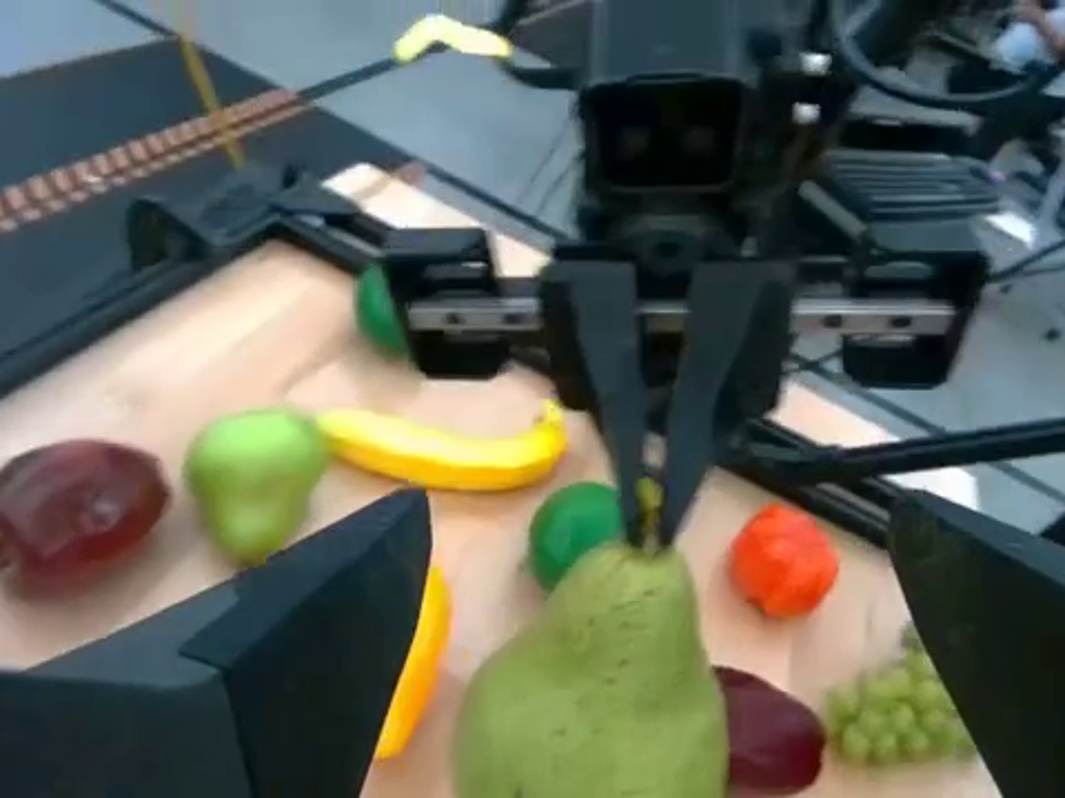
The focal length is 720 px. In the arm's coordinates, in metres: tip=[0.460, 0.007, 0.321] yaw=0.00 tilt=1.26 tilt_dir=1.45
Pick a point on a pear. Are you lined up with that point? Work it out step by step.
Pear: pixel (258, 455)
Where the gripper would land, going straight down: (493, 779)
Offset right in the picture ~ -0.118 m
Offset up in the picture ~ 0.221 m
Picture right, in the arm's axes = (cos(yaw), sin(yaw)) = (cos(0.00), sin(0.00)) = (1.000, 0.000)
Picture up, in the arm's axes = (-sin(yaw), cos(yaw)) = (0.000, 1.000)
Move = offset right * picture right + offset up * picture up = -0.118 * (1.000, 0.000) + 0.221 * (0.000, 1.000) = (-0.118, 0.221) m
Goal = tip + move = (0.460, 0.007) + (-0.118, 0.221) = (0.342, 0.228) m
Distance to move = sqrt((-0.118)**2 + 0.221**2) = 0.251 m
Lined up (within 0.02 m)? 0.251 >= 0.02, so no
